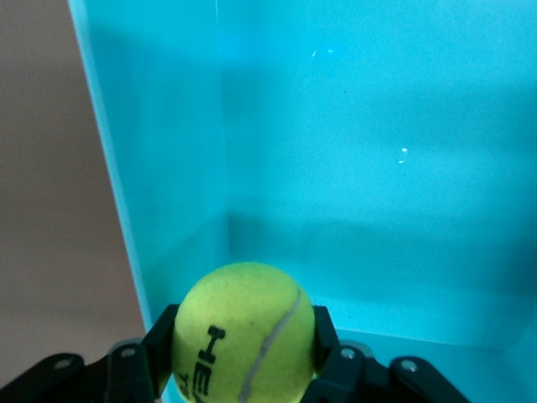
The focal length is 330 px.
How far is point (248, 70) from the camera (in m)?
0.19
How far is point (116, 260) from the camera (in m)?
0.28
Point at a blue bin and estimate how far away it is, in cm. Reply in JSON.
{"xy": [346, 143], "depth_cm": 20.4}
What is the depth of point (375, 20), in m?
0.17
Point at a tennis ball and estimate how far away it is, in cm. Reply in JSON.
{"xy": [245, 329], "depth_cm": 12.2}
